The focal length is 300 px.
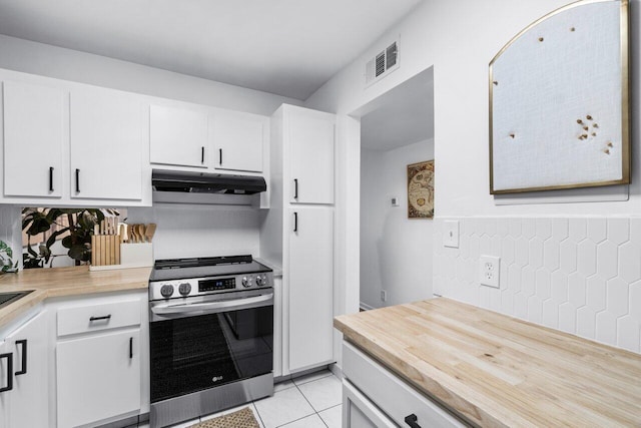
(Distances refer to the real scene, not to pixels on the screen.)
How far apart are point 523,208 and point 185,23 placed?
213 cm

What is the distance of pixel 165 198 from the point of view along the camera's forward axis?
2.42m

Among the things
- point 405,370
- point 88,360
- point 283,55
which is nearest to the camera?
point 405,370

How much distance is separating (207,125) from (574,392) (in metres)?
2.38

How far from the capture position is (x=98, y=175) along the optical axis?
1951mm

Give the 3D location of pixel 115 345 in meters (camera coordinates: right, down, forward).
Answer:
(-1.15, 0.74, 1.67)

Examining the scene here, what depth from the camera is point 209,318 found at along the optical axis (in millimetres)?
1890

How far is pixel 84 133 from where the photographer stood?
1913 mm

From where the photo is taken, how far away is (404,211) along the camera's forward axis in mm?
3973

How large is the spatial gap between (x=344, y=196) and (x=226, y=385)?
5.12 feet

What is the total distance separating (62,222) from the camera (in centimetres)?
222

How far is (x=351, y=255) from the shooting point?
2.37m

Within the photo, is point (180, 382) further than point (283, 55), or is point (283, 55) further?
point (283, 55)

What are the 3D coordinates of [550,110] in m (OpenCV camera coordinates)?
(0.81, -0.36, 1.05)

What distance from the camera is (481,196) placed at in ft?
4.29

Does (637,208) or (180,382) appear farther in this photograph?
(180,382)

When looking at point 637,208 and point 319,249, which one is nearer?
point 637,208

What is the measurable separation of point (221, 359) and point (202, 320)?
31 centimetres

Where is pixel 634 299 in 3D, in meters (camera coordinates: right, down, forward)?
(0.91, 0.25, 0.86)

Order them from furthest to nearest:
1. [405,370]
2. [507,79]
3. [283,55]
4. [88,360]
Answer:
[283,55] → [88,360] → [507,79] → [405,370]

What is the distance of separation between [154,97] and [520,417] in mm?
2499

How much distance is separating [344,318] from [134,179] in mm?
1762

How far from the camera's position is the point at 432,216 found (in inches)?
137
